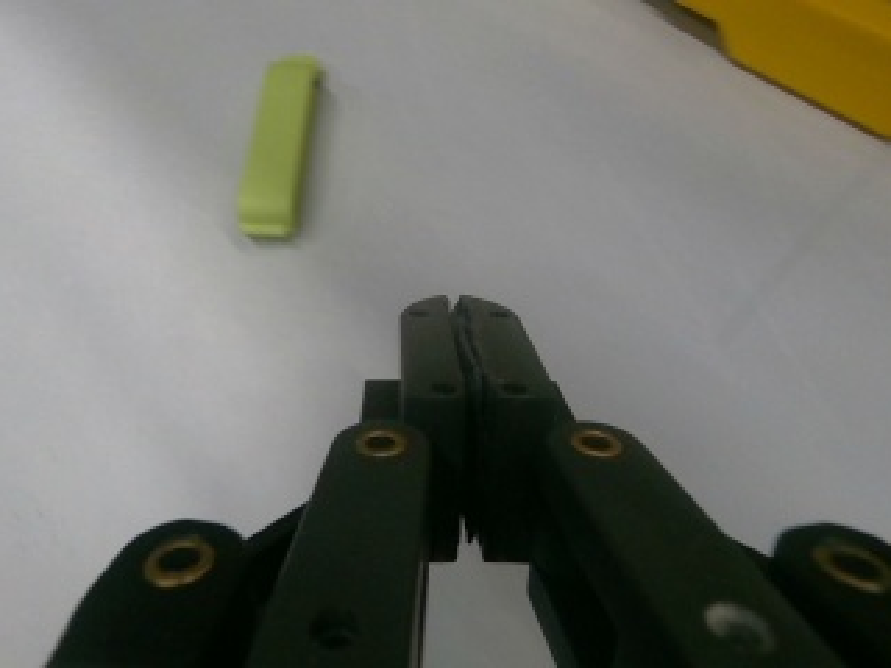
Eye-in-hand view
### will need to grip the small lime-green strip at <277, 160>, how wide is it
1.4 centimeters.

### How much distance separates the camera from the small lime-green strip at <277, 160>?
15.0 centimeters.

